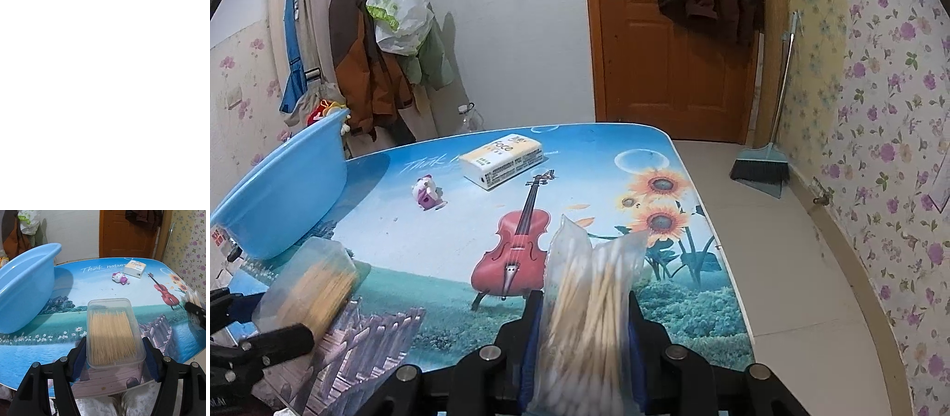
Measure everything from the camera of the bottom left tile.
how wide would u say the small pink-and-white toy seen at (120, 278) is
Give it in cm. 2.3
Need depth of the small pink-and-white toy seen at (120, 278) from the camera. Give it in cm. 21.3
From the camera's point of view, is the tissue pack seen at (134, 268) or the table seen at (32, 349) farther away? tissue pack
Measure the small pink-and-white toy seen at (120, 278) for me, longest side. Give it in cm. 3.7
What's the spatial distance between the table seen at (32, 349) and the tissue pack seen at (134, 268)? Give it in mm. 272
